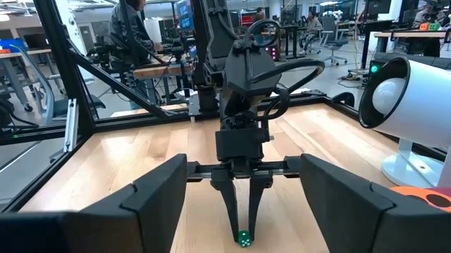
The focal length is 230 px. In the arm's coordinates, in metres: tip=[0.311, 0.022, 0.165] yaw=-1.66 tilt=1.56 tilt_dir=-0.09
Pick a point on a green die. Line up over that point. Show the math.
Green die: pixel (244, 242)
Going straight down, the gripper lands: below the picture
Offset right in the picture ≈ -0.005 m
Offset up in the picture ≈ 0.114 m
Picture right, in the arm's axes = (cos(yaw), sin(yaw)) = (cos(-1.66), sin(-1.66)) = (-0.089, -0.996)
Picture up, in the arm's axes = (-sin(yaw), cos(yaw)) = (0.996, -0.089)
Move = offset right × picture right + offset up × picture up = -0.005 × (-0.089, -0.996) + 0.114 × (0.996, -0.089) = (0.114, -0.005) m
New position = tip + move = (0.311, 0.022) + (0.114, -0.005) = (0.425, 0.017) m
Distance to move = √(0.114² + (-0.005)²) = 0.114 m
Lined up before moving (within 0.02 m)? 0.114 ≥ 0.02, so no
